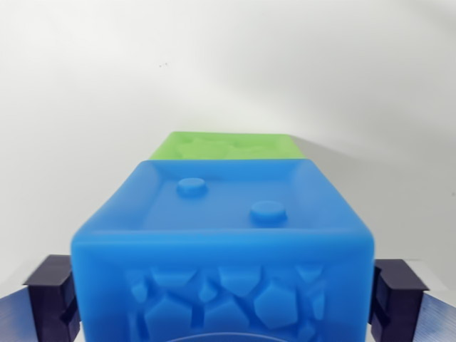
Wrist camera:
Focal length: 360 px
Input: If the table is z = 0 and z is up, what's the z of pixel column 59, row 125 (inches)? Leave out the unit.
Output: 0.0
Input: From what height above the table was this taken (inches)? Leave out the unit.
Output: 6.2
